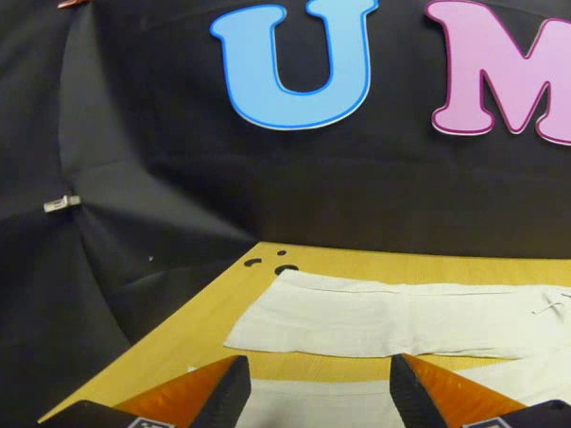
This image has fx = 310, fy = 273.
Determine the distance from point (x=468, y=333) to point (x=143, y=29). (in inches)
38.3 inches
How far away from the viewer does point (x=143, y=29) sit (inches)?
21.7 inches
How far into the scene is point (x=403, y=94), counting from the camera (inches)?
17.6 inches
